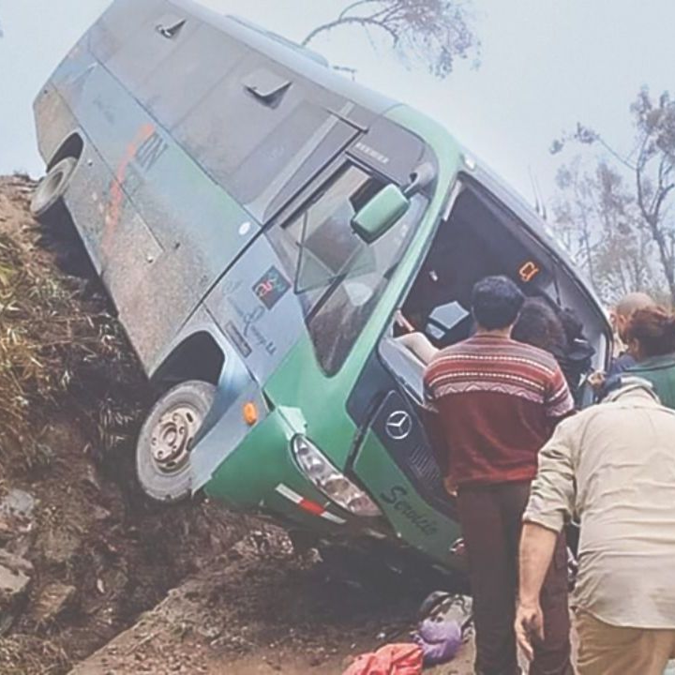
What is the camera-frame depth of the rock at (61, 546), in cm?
485.5
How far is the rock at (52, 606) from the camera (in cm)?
457.2
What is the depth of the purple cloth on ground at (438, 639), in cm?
407.8
